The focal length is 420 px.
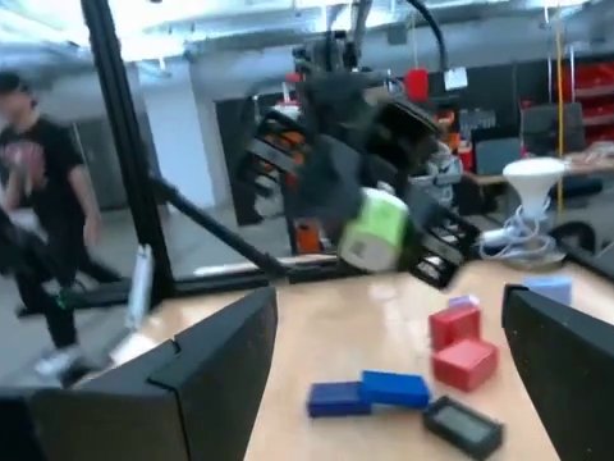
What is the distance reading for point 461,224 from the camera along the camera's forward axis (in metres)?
0.297

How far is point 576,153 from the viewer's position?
2527 mm

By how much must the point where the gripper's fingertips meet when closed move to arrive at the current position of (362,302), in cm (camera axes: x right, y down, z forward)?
(6.6, 9.3, 53.0)

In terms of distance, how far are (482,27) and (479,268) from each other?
4.535 meters

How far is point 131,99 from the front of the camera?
0.732 meters

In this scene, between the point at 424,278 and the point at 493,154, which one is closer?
the point at 424,278

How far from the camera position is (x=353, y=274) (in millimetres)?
763

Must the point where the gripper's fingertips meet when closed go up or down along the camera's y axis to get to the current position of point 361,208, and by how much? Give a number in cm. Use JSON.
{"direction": "up", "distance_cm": 3.1}

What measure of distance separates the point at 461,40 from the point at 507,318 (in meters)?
5.001

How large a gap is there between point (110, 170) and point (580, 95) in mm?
4933

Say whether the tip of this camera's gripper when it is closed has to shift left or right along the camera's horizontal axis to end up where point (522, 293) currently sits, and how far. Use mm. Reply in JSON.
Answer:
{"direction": "right", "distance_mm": 29}

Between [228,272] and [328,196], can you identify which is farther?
[228,272]

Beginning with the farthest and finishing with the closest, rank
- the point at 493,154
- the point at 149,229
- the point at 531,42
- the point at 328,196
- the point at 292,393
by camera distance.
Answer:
1. the point at 531,42
2. the point at 493,154
3. the point at 149,229
4. the point at 292,393
5. the point at 328,196

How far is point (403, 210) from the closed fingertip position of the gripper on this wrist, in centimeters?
11.9

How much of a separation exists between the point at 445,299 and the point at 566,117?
2.807 meters

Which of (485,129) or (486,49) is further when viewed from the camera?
(486,49)

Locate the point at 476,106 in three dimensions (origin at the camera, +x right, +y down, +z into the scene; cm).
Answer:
(189.0, -137.5, 443.5)

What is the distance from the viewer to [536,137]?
272.1 cm

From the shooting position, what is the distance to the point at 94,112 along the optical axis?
4.851 meters

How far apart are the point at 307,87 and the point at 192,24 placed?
5.059 meters

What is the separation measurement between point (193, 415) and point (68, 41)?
5.636m

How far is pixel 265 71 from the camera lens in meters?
4.847

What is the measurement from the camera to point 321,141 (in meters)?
0.261

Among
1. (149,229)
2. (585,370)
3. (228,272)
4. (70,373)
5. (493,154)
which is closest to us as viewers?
(585,370)

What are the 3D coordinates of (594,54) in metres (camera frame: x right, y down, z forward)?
(2.774, -1.704, 3.716)

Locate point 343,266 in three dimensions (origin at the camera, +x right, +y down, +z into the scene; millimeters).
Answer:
(68, 67, 752)

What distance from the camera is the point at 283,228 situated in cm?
297.5
